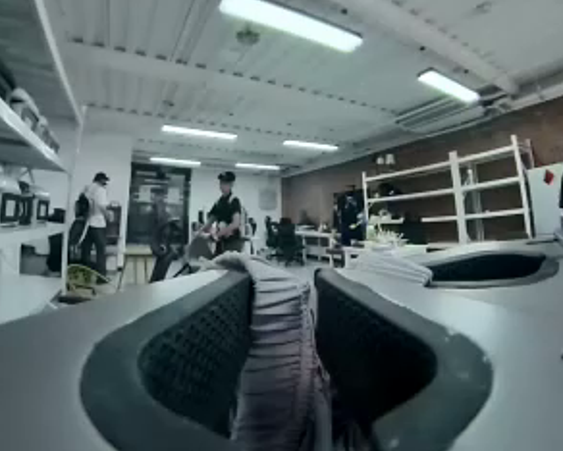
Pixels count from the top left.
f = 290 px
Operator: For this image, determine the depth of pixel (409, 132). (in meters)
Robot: 4.843
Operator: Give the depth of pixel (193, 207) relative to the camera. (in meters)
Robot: 5.214
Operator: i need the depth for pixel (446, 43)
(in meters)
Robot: 2.340
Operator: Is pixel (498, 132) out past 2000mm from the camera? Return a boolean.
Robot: true
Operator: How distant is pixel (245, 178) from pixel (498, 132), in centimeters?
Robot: 445.3
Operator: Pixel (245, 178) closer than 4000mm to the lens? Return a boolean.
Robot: false
